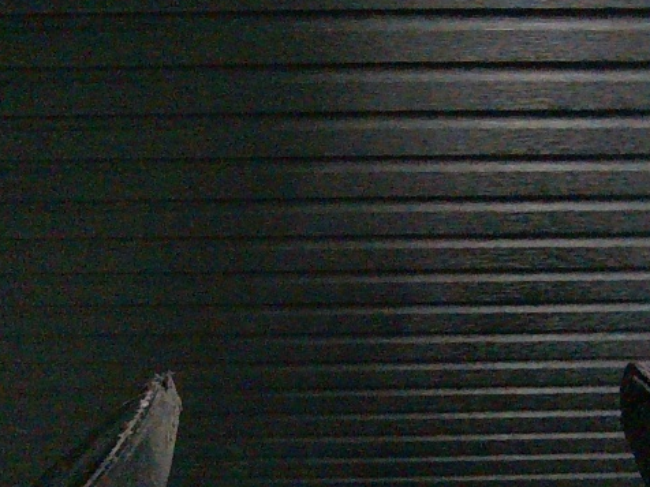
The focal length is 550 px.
Looking at this photo, what's the depth of pixel (215, 449) in cm?

~36.7 centimeters

Which is closer to where the photo was taken from, pixel (624, 322) or pixel (178, 64)?

pixel (178, 64)

Which has more distance from the camera: pixel (276, 337) or pixel (392, 168)?

pixel (276, 337)

How far does the camera sit from pixel (291, 325) in cm?

~32.1 centimeters

Along the viewing direction, how far away is pixel (116, 439) in cm?

~8.1 centimeters

